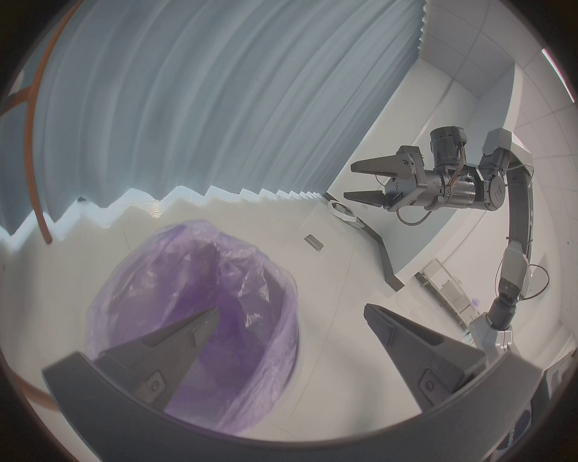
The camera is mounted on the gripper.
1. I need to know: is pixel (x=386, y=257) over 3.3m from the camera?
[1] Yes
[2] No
2
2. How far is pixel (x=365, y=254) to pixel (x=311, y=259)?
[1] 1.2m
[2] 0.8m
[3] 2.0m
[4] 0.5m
2
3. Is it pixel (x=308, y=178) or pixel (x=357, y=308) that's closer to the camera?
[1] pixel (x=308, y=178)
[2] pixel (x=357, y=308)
2
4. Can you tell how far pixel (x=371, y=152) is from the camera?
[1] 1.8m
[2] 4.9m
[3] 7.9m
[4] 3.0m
1
